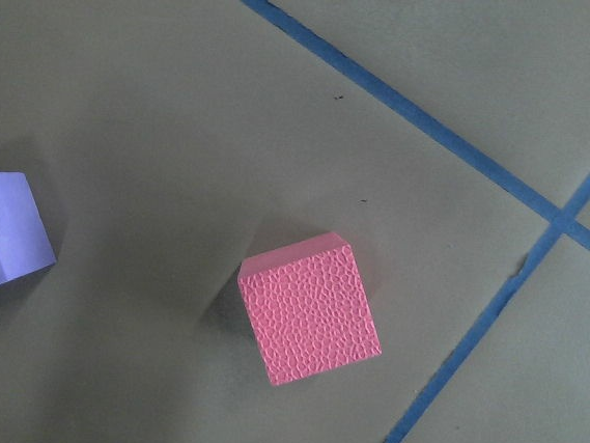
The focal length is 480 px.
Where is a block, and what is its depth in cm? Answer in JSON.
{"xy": [303, 289], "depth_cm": 24.2}
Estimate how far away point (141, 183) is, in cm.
29.7
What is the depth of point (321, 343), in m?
0.24
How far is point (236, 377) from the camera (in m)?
0.31
